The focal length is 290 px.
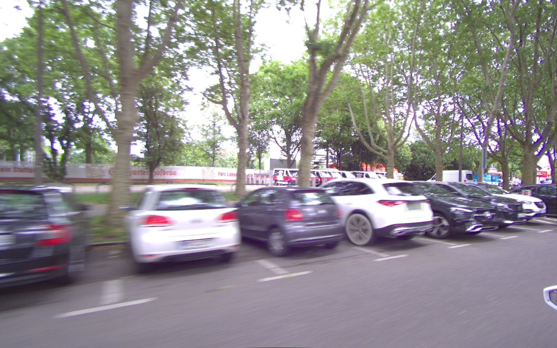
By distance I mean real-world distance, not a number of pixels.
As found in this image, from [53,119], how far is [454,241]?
111ft

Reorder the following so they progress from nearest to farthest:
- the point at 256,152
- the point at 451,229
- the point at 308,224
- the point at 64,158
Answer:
the point at 308,224 < the point at 451,229 < the point at 64,158 < the point at 256,152

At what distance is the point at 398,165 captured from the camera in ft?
180

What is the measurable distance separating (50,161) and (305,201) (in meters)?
34.4

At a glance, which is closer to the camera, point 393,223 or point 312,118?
point 393,223

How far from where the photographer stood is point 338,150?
50.1 m

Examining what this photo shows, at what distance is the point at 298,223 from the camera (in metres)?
5.71

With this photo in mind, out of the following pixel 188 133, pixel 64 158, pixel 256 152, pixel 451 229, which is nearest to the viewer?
pixel 451 229

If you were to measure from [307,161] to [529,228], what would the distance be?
7.80 meters

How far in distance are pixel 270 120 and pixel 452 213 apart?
1217 inches

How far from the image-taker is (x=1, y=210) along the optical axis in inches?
130

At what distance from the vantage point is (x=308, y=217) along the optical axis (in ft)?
19.0

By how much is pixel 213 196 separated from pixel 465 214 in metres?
6.62

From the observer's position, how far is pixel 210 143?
163 ft

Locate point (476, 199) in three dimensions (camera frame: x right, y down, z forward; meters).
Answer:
(5.45, 0.63, 7.95)

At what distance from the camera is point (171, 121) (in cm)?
3257

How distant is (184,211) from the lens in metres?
4.61

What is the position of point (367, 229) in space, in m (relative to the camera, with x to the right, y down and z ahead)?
(2.07, 1.22, 6.79)

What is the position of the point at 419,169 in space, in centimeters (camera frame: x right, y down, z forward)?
(2849, -138, 5857)

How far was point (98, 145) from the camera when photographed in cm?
4208

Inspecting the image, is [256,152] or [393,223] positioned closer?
[393,223]

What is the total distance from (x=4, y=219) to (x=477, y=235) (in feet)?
32.8

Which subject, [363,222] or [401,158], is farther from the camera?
[401,158]
